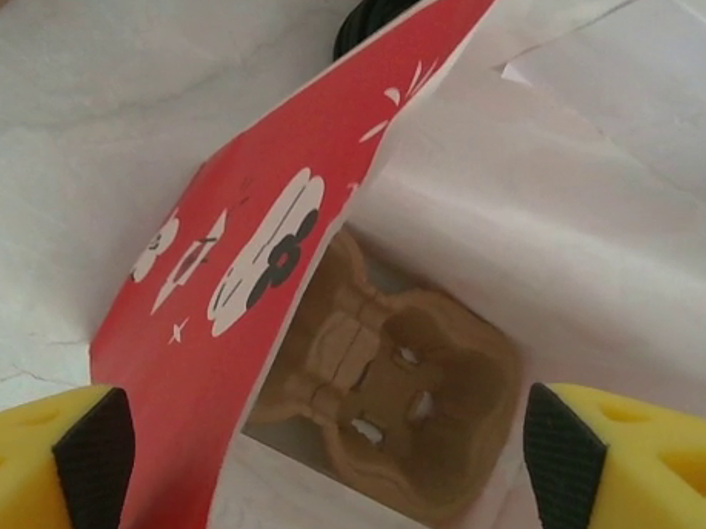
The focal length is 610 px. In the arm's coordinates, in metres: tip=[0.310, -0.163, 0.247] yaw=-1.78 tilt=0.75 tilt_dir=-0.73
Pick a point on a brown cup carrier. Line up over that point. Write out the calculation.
Brown cup carrier: at (386, 379)
Spot straight below the gripper: (130, 336)
Offset right in the image: about 0.140 m
Offset up in the image: about -0.029 m
Image right, in the arm's axes = (cos(yaw), sin(yaw)) = (cos(-1.78), sin(-1.78)) = (-0.208, -0.978)
Image up, in the arm's axes = (-sin(yaw), cos(yaw)) = (0.978, -0.208)
Move = offset right * image right + offset up * image up = 0.140 * (-0.208, -0.978) + (-0.029) * (0.978, -0.208) = (-0.057, -0.131) m
New position = tip + move = (0.310, -0.163) + (-0.057, -0.131) = (0.253, -0.294) m
Distance to move = sqrt((-0.057)^2 + (-0.131)^2) = 0.143 m
Lined up before moving (within 0.02 m)? 0.143 >= 0.02, so no
